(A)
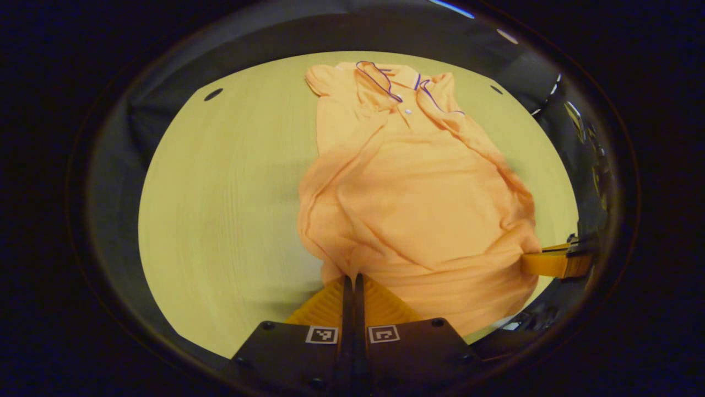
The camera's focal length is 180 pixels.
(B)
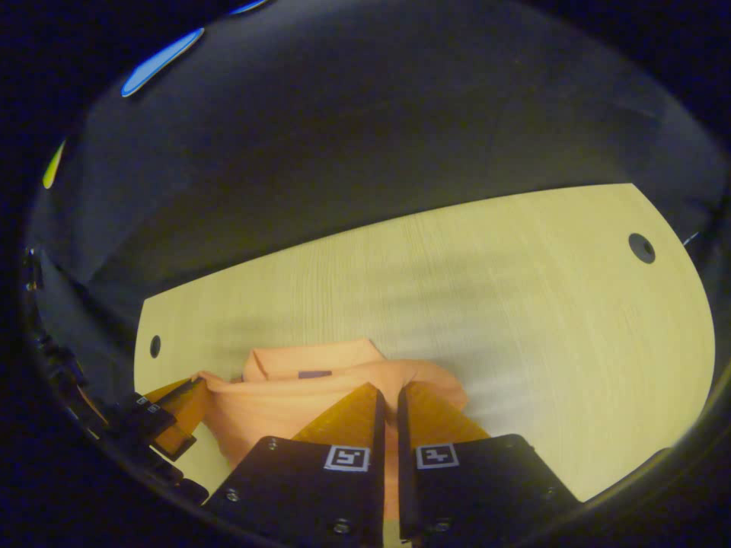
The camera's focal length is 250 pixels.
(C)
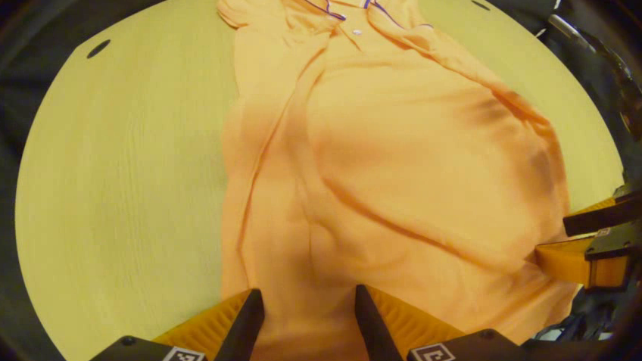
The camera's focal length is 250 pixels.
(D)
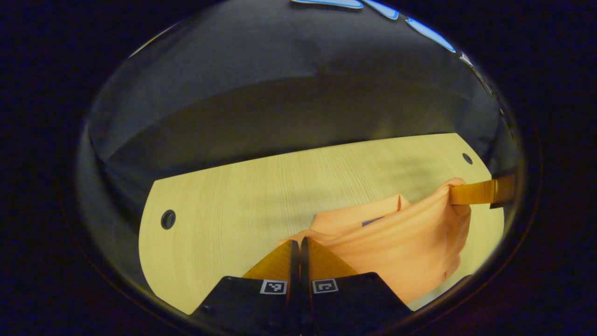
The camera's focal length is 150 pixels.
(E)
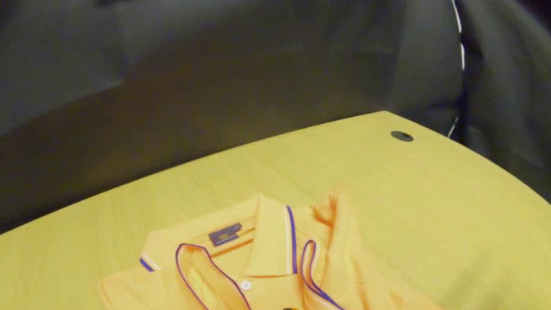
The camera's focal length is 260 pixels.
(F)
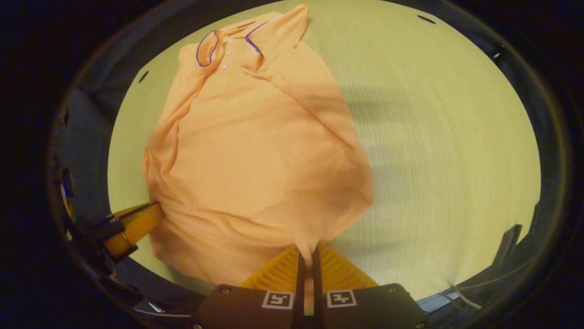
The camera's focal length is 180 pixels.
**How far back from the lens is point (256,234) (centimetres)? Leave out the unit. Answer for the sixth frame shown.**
14.3

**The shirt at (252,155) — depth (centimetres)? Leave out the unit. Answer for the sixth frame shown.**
16.0

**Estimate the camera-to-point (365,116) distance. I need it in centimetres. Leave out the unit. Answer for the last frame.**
14.7

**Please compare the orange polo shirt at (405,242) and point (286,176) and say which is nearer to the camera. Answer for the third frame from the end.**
orange polo shirt at (405,242)

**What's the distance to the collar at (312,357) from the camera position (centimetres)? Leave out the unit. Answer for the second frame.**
24.4

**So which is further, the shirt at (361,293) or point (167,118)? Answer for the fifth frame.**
point (167,118)

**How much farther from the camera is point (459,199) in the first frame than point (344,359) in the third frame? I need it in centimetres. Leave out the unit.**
5.9

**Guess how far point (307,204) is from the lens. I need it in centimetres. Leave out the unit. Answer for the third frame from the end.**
27.1

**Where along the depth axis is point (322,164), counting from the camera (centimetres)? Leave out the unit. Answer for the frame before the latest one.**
43.4

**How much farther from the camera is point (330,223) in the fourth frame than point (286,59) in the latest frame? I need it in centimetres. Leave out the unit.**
5.6

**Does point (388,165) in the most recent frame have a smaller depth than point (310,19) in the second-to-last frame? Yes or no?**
yes

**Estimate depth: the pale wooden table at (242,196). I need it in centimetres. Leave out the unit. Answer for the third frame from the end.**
29.5

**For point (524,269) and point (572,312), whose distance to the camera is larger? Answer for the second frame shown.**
point (524,269)

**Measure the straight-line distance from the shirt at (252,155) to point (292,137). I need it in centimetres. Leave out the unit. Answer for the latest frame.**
4.1

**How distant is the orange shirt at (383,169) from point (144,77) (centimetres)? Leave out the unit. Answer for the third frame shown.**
28.0

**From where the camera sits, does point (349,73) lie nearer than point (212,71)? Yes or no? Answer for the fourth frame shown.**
no

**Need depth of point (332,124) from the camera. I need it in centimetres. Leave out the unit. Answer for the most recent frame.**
14.6

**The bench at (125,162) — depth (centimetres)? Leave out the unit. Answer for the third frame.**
16.1

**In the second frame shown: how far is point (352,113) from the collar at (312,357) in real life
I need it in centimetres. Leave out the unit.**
28.3

